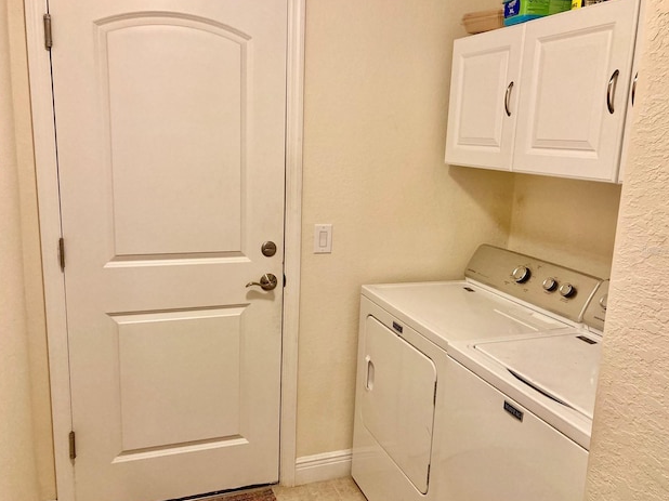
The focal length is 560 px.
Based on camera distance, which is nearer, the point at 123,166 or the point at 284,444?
the point at 123,166

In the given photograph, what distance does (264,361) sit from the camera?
7.69 ft

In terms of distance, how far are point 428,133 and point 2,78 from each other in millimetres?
1567

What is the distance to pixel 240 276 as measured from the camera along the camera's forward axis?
88.0 inches

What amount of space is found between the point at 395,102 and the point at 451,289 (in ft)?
2.71

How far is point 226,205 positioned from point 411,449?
3.72 feet

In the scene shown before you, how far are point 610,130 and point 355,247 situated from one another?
1.12 m

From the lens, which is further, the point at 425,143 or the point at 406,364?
the point at 425,143

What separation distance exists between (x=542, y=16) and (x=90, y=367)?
204 centimetres

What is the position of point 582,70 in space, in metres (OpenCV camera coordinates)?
(0.72, -0.52, 1.62)

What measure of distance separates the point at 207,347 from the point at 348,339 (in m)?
0.61

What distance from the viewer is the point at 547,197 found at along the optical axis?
233 cm

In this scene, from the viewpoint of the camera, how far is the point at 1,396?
1.42 meters

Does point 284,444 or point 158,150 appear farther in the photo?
point 284,444

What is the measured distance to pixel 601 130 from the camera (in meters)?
1.57

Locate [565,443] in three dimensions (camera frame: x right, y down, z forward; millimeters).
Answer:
(528, 440, 1278)

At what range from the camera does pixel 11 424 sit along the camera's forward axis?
1.56 m

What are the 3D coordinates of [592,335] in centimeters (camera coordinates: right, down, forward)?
(84, 28, 183)

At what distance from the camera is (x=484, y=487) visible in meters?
1.57

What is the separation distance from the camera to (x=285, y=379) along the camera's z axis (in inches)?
93.9

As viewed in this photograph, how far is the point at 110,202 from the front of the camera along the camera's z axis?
2.03 metres
